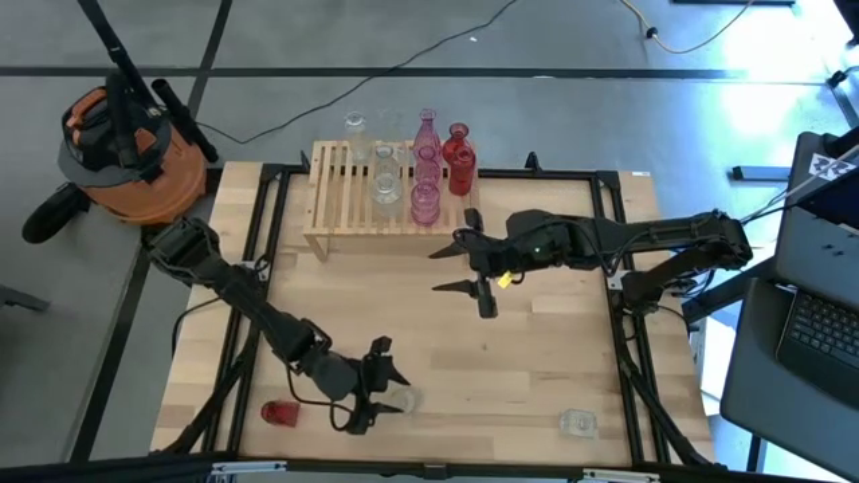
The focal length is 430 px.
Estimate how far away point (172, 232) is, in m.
0.675
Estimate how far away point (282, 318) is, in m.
0.721
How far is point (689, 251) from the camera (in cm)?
76.0
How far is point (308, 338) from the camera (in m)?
0.740
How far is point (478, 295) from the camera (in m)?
0.669
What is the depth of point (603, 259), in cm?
65.1
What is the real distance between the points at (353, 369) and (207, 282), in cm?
28.9
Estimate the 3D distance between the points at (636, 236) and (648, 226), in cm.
2.7
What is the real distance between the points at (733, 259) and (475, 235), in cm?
40.1
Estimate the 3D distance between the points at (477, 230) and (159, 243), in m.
0.507
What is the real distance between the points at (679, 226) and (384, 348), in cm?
54.4
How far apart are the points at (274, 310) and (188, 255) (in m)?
0.165
